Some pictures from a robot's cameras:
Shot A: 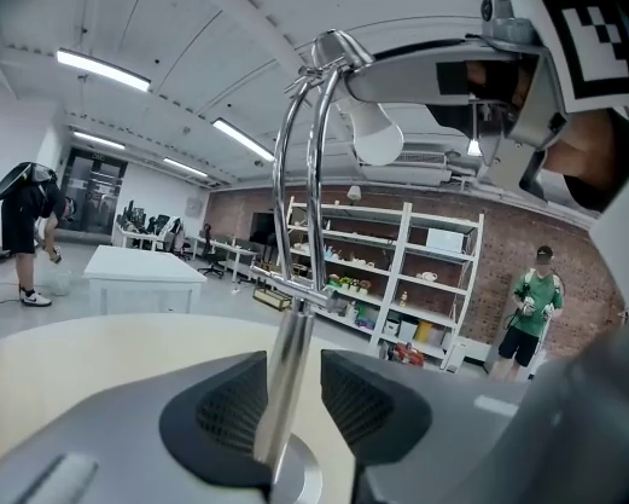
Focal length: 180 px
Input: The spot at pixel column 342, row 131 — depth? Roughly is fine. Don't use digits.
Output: Two hundred thirty-one centimetres.
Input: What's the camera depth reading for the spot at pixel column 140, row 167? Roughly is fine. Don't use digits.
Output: Three hundred sixty centimetres.
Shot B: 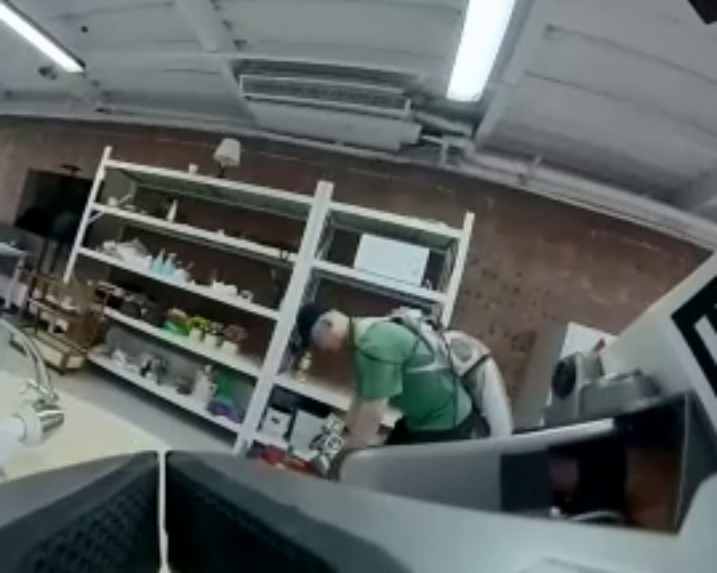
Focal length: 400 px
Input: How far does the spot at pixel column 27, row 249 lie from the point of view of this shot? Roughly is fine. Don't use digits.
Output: Three hundred forty centimetres.
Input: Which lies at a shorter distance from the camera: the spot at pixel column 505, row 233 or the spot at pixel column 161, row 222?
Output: The spot at pixel column 161, row 222.
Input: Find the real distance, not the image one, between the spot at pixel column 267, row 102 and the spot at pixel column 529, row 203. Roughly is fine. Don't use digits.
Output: Two hundred twenty-nine centimetres.
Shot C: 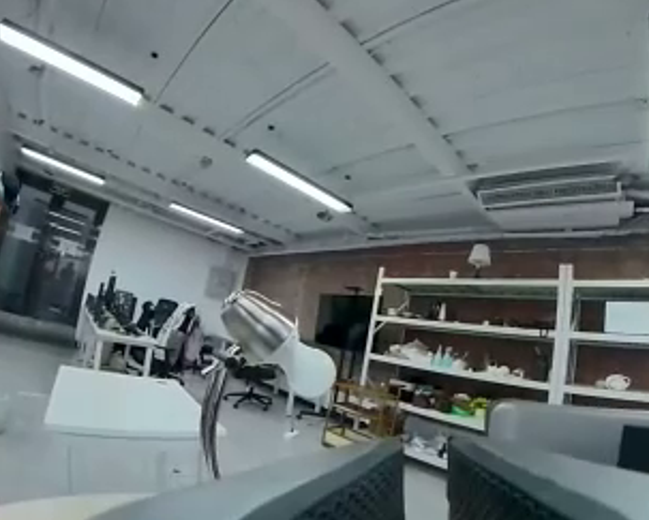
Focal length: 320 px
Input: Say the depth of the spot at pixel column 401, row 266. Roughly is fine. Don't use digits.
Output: Four hundred twenty-eight centimetres.
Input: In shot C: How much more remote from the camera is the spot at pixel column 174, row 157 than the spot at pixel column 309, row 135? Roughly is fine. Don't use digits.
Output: One hundred seven centimetres.
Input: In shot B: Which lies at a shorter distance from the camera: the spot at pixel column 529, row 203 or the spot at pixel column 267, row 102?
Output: The spot at pixel column 267, row 102.
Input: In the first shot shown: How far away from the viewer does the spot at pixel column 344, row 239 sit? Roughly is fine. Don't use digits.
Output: Three hundred twenty-one centimetres.
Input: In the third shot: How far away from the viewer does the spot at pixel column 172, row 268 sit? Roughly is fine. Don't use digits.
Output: Five hundred seventy-three centimetres.
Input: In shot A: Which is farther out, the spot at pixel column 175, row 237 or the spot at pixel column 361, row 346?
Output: The spot at pixel column 175, row 237.
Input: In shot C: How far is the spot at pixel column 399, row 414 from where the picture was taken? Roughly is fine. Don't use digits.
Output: Three hundred twenty-four centimetres.
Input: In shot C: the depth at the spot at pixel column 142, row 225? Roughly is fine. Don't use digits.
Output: Five hundred sixty-three centimetres.
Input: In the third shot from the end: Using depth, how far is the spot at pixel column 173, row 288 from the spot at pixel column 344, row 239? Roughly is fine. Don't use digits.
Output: Two hundred seventy-nine centimetres.
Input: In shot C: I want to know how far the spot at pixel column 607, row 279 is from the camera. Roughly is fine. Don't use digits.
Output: Two hundred twenty-six centimetres.
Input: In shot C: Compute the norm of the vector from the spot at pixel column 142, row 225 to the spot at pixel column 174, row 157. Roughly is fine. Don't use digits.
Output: Two hundred five centimetres.
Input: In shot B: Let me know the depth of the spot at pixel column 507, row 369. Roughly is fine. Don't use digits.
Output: Three hundred forty-five centimetres.
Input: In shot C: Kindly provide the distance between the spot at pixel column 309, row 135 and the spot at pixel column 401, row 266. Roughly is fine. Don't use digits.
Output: Two hundred twelve centimetres.
